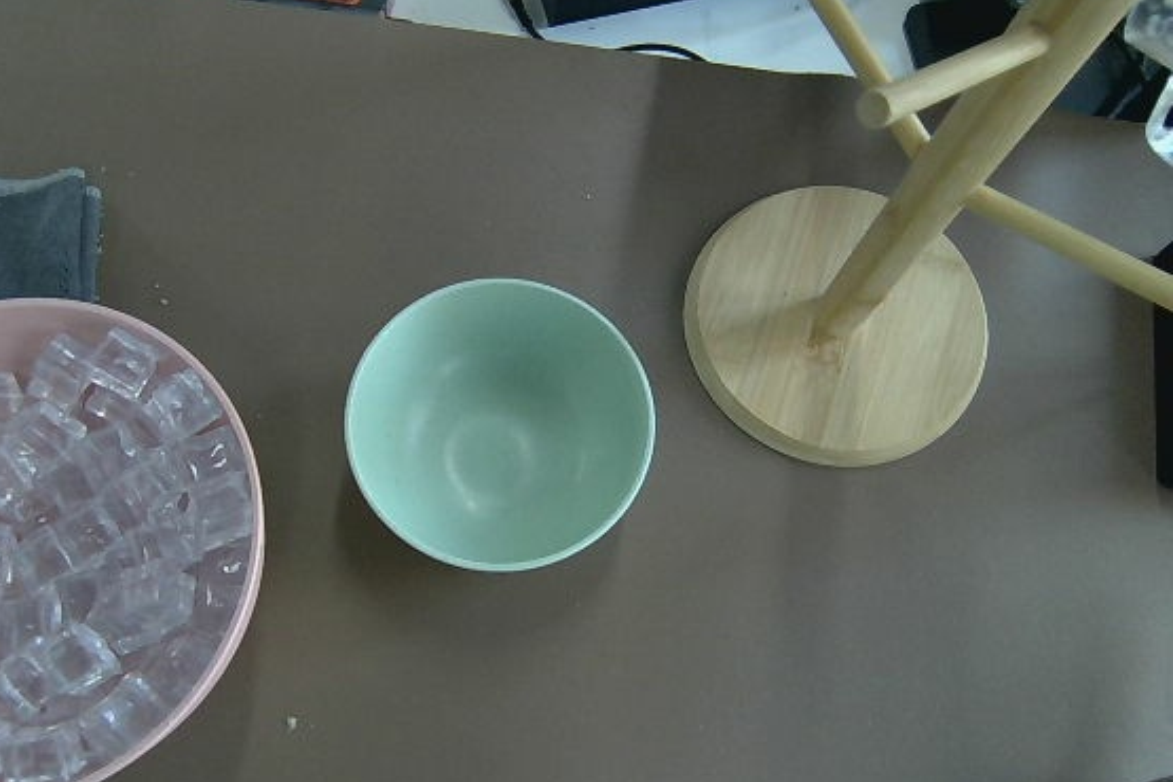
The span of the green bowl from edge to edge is 5.3 in.
